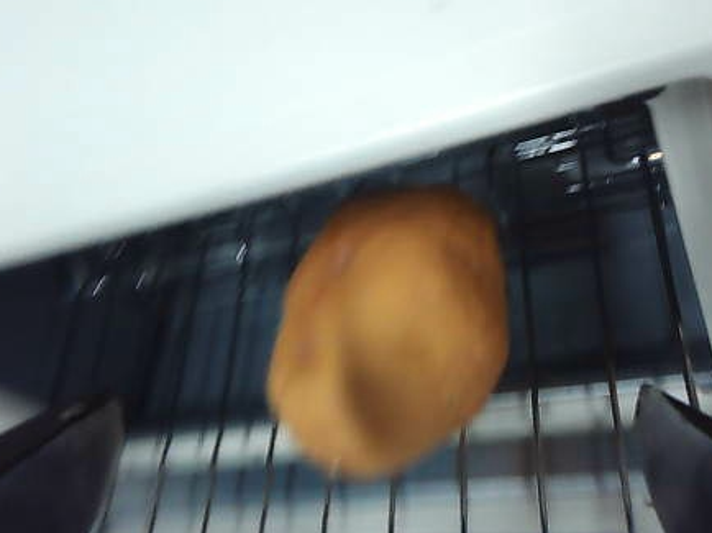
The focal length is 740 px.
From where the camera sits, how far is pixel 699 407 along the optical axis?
222 millimetres

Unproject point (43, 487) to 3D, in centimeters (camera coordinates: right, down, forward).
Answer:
(-4.3, 3.1, 10.5)

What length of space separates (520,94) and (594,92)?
11 mm

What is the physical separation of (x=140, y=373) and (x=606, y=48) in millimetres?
307

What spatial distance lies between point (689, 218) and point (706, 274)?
24 mm

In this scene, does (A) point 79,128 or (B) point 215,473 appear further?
(B) point 215,473

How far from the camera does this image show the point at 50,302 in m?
0.331

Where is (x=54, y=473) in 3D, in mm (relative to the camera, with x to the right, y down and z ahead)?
(-43, 30, 108)

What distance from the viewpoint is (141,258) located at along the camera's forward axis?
0.386 m

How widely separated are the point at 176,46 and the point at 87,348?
0.213 metres

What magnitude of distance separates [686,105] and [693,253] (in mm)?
49

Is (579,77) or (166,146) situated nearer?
(579,77)

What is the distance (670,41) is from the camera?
0.102m

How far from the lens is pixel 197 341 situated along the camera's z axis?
372 mm

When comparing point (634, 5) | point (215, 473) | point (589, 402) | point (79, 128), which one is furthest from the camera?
point (215, 473)

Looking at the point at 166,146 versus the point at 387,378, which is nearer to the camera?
the point at 166,146

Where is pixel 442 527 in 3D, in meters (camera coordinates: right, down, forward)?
(0.035, 0.105, 0.298)

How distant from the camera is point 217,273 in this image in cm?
38.6

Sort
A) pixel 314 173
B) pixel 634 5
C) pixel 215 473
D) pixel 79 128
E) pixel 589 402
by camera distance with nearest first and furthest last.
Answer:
1. pixel 634 5
2. pixel 314 173
3. pixel 79 128
4. pixel 589 402
5. pixel 215 473

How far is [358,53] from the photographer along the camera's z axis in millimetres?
133

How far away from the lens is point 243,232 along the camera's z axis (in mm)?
388

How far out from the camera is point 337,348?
189 mm

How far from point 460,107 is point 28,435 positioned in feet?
0.263
